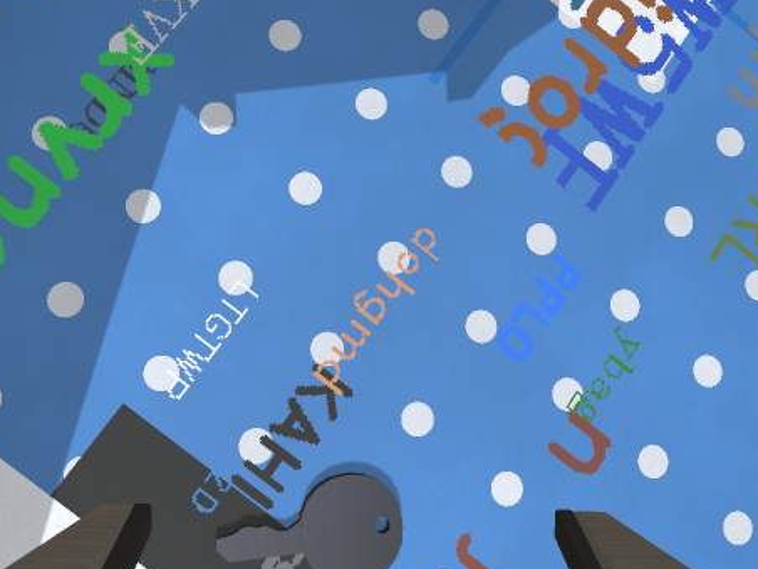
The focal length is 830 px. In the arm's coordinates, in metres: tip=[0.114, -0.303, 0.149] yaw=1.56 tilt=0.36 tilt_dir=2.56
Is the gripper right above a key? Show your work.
Key: pixel (331, 531)
Where the gripper would land: (270, 429)
Offset right in the picture ≈ 0.015 m
Offset up in the picture ≈ -0.025 m
Picture right, in the arm's axes = (cos(yaw), sin(yaw)) = (cos(1.56), sin(1.56)) = (0.011, 1.000)
Picture up, in the arm's axes = (-sin(yaw), cos(yaw)) = (-1.000, 0.011)
Move = offset right × picture right + offset up × picture up = 0.015 × (0.011, 1.000) + (-0.025) × (-1.000, 0.011) = (0.025, 0.015) m
Goal = tip + move = (0.114, -0.303) + (0.025, 0.015) = (0.139, -0.288) m
Length of the move = √(0.025² + 0.015²) = 0.029 m
Lined up (within 0.02 m)? 0.029 ≥ 0.02, so no
